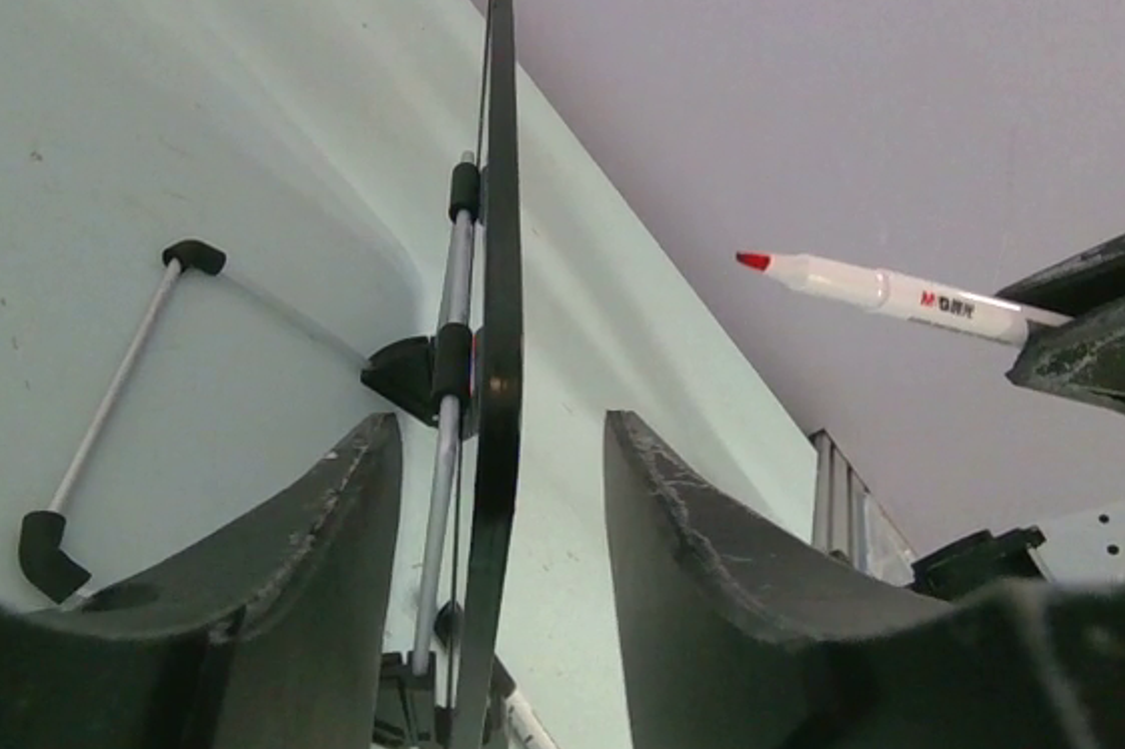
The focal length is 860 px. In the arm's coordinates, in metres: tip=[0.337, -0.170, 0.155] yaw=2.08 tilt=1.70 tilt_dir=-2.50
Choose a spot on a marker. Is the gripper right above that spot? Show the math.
Marker: pixel (901, 297)
Going straight down, the gripper lands at: (87, 729)
Error right in the image ≈ 0.065 m
Error up in the image ≈ 0.043 m
Image right, in the arm's axes = (cos(yaw), sin(yaw)) = (cos(2.08), sin(2.08)) = (-0.487, 0.873)
Image up, in the arm's axes = (-sin(yaw), cos(yaw)) = (-0.873, -0.487)
Move = error right × image right + error up × image up = 0.065 × (-0.487, 0.873) + 0.043 × (-0.873, -0.487) = (-0.069, 0.036) m
Target = tip + move = (0.337, -0.170) + (-0.069, 0.036) = (0.268, -0.134) m
Distance to move = √((-0.069)² + 0.036²) = 0.078 m
Lined up (within 0.02 m)? 0.078 ≥ 0.02, so no
